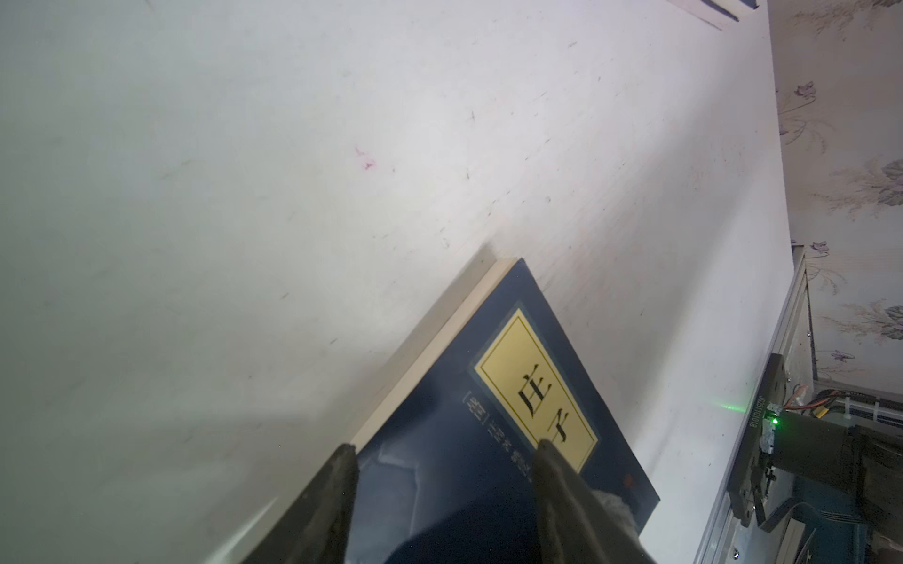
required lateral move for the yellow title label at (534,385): right
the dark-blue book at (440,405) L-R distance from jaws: left: 2 millimetres
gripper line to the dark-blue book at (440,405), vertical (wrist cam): up: 3 millimetres
